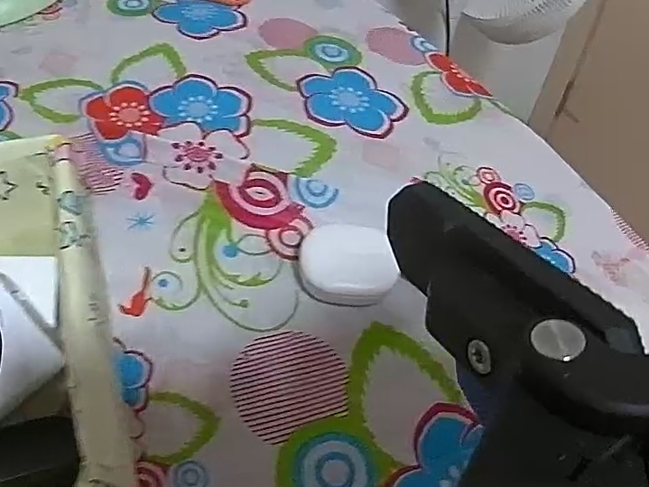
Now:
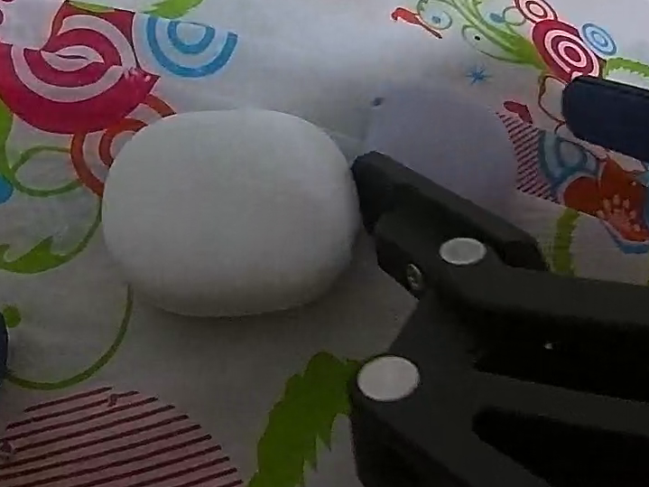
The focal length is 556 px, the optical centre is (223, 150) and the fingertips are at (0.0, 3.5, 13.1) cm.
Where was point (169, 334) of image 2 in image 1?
[316, 311]
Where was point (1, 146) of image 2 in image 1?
[229, 232]
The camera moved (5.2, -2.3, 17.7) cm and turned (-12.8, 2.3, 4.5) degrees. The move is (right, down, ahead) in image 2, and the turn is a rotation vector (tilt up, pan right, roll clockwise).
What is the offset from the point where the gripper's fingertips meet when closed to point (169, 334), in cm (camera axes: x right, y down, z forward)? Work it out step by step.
In image 1: (316, 311)
Lens distortion: small
With the camera's turn undone = (316, 311) rotated by (12.8, -2.3, -4.5) degrees = (297, 176)
Shift in y = 176 - 334 = -158 px
Pixels from centre = 176 - 150 = 26 px
Depth = (focal length · move down - pixels from centre · move ahead) / shift = (556 · (-2.3) - 26 · 17.7) / (-158) = (-1278.8 - 460.2) / (-158) = -1739 / (-158) = 11.0 cm
Right of the camera ≈ -1.1 cm
Down from the camera ≈ 3.8 cm
From the fingertips = (right, down, depth) - fingertips = (-1.1, 3.8, 11.0) - (0.0, 3.5, 13.1) = (-1.1, 0.3, -2.1) cm
Is that point where the fingertips would close? yes
